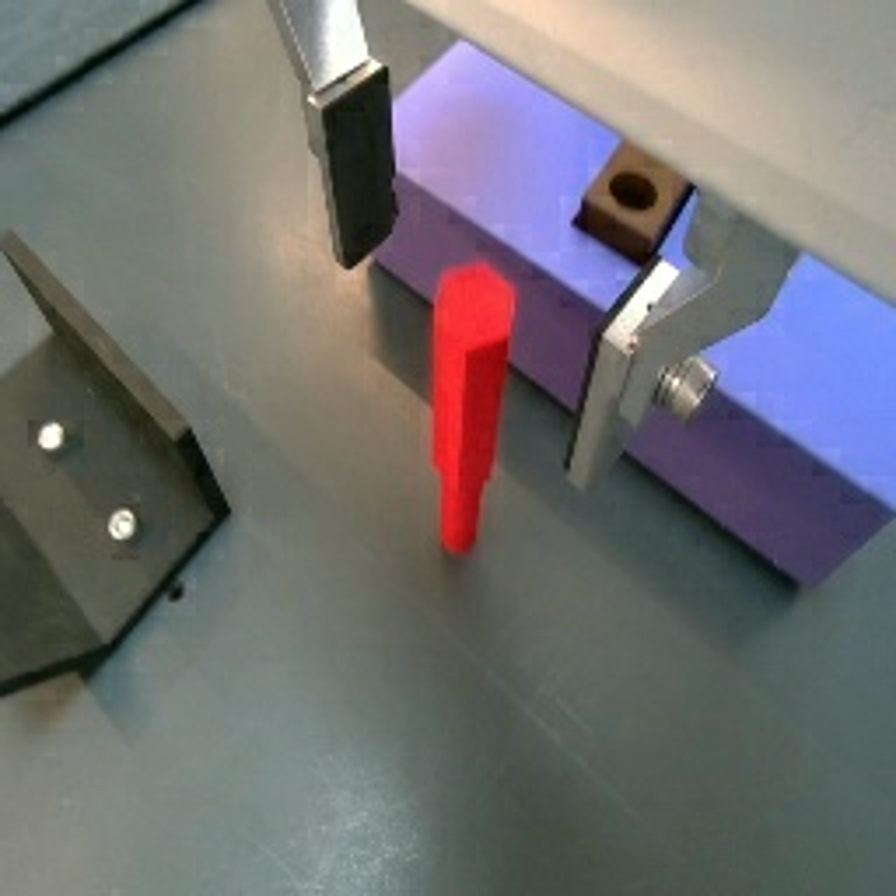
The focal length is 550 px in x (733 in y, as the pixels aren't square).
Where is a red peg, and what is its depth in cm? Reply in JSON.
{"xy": [474, 309], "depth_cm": 13.8}
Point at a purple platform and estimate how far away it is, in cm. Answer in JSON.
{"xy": [796, 449], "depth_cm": 17.8}
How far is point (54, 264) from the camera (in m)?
0.28
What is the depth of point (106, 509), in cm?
21.9
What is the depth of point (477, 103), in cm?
25.2
